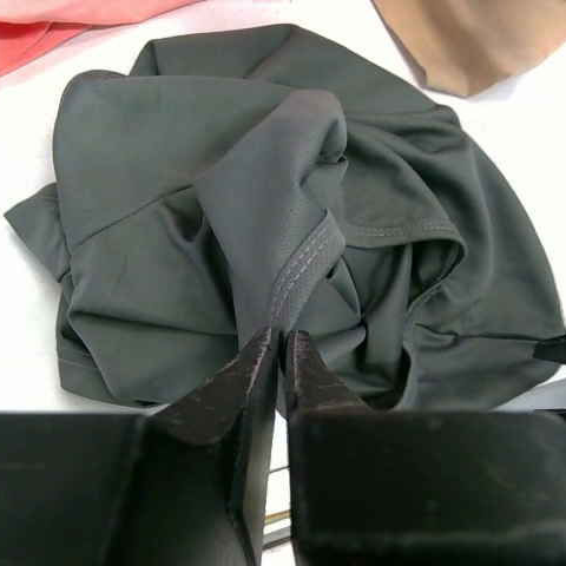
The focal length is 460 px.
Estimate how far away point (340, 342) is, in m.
0.24
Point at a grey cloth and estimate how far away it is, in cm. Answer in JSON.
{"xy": [255, 182], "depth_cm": 17.5}
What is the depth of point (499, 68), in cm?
31.3
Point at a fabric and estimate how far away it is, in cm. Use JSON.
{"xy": [4, 34], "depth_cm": 24.6}
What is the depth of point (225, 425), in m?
0.08
